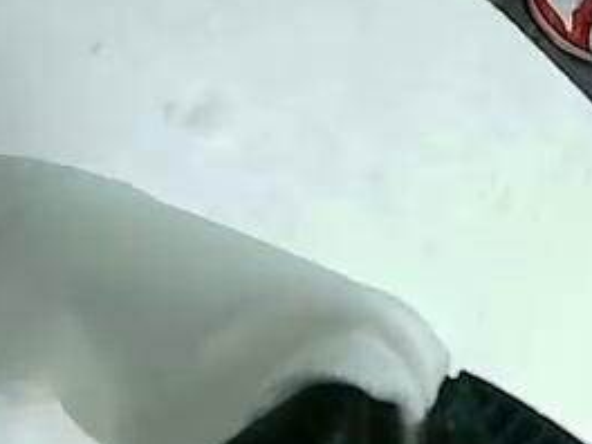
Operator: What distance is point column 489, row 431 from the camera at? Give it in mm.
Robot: It's 118 mm away.
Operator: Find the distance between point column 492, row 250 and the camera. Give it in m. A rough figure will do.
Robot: The depth is 0.42 m.
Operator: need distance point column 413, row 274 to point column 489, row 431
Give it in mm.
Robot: Close to 286 mm.
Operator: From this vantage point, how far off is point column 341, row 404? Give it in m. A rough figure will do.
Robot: 0.13 m.
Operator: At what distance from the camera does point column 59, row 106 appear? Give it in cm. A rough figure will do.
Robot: That's 37 cm.
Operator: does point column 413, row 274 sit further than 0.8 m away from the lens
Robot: No
